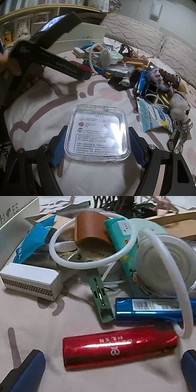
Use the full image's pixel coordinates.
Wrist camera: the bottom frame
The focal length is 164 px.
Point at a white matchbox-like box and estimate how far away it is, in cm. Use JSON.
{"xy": [31, 281], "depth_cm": 12.2}
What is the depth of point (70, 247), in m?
0.140
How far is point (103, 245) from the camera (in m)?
0.135
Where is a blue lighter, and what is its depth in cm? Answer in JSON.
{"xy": [156, 309], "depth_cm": 11.8}
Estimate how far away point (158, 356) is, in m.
0.105
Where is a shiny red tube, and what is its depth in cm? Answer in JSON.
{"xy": [119, 347], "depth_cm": 10.0}
